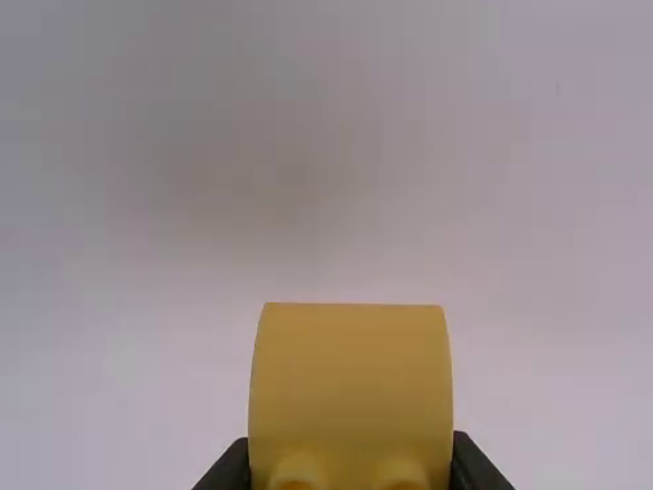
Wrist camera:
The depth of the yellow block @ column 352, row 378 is 83 mm.
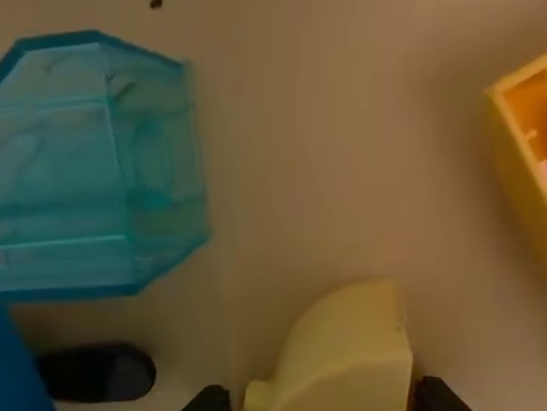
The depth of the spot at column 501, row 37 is 83 mm.
